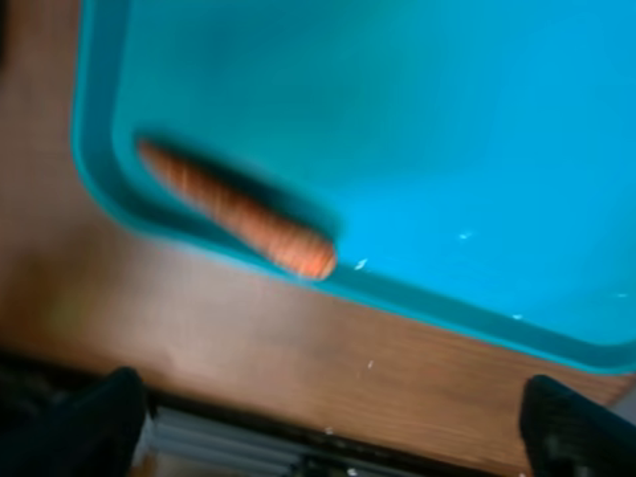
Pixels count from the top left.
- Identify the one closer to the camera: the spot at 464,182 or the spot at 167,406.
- The spot at 464,182.
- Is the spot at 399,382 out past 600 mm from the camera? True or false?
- False.
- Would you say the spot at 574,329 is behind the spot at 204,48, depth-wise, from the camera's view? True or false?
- True.
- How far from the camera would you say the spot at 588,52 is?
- 199 mm.
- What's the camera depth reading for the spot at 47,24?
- 200 mm.
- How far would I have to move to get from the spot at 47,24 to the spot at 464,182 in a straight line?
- 219 mm.
